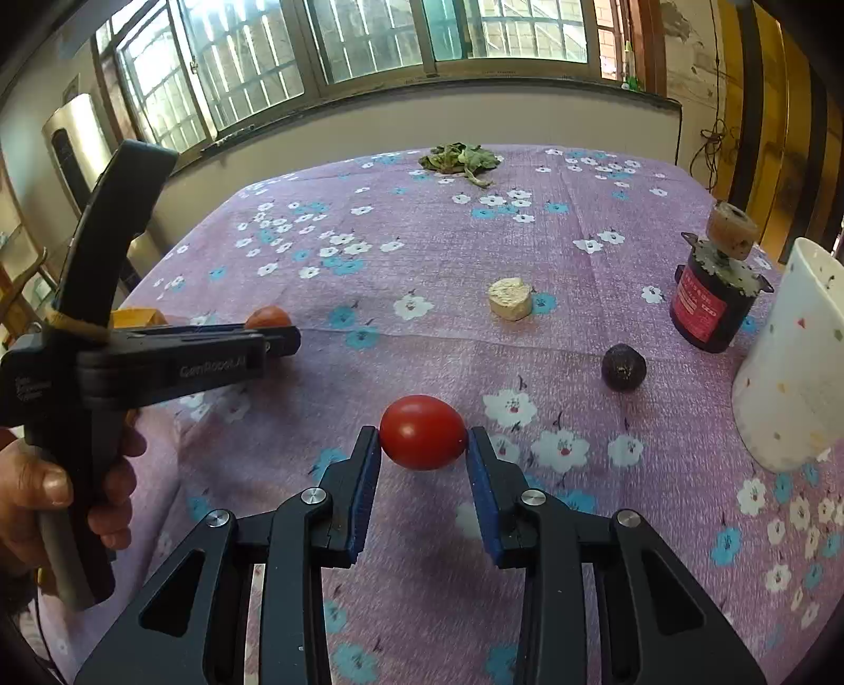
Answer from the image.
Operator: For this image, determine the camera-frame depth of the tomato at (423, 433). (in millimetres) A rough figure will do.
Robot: 108
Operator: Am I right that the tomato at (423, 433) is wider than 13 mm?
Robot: yep
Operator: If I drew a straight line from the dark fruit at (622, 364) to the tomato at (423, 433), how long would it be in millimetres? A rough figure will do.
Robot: 112
